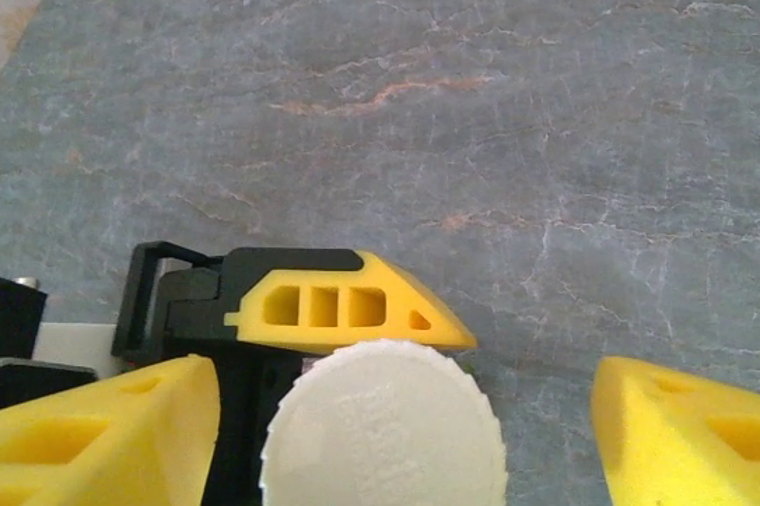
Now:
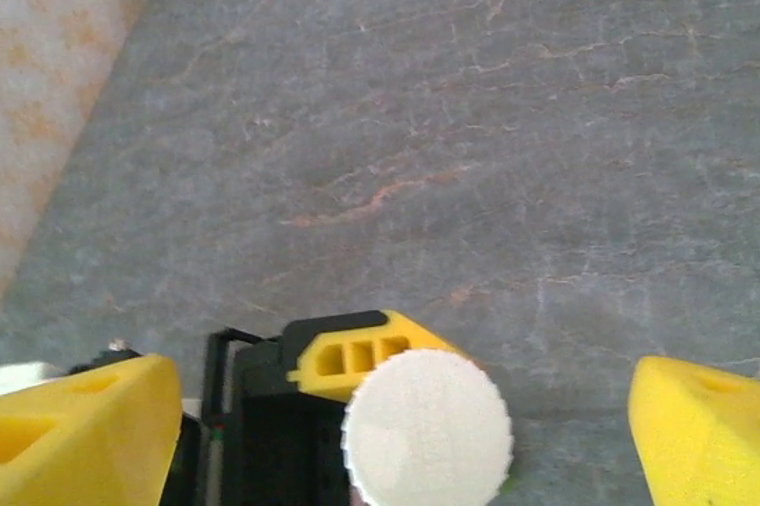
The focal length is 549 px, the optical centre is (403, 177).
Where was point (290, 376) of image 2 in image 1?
[228, 319]
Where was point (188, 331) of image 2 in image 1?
[155, 208]
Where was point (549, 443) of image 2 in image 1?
[523, 395]
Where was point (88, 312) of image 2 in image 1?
[54, 167]
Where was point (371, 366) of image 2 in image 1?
[332, 323]
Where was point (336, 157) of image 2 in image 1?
[342, 41]
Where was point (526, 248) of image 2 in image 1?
[541, 182]
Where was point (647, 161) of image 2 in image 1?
[702, 108]
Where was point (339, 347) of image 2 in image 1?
[296, 290]
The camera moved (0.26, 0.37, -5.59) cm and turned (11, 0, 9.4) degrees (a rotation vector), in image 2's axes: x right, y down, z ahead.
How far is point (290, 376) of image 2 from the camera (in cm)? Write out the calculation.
Same point in image 1: (228, 319)
Lens distortion: small
With the camera's turn undone = (228, 319) rotated by (-11, 0, -9.4) degrees = (251, 468)
Disparity in y = 468 - 376 = 92 px
Pixels from centre = 468 - 177 = 291 px
Depth = (focal length · move down - pixels from centre · move ahead) / disparity = (549 · 0.37 - 291 · (-5.59)) / 92 = (203.13 - (-1626.69)) / 92 = 1829.82 / 92 = 19.9 cm
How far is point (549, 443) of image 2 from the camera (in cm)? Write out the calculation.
Same point in image 1: (523, 395)
Lens distortion: small
With the camera's turn undone = (523, 395) rotated by (-11, 0, -9.4) degrees = (582, 502)
Disparity in y = 502 - 443 = 59 px
Pixels from centre = 502 - 177 = 325 px
Depth = (focal length · move down - pixels from centre · move ahead) / disparity = (549 · 0.37 - 325 · (-5.59)) / 59 = (203.13 - (-1816.75)) / 59 = 2019.88 / 59 = 34.2 cm
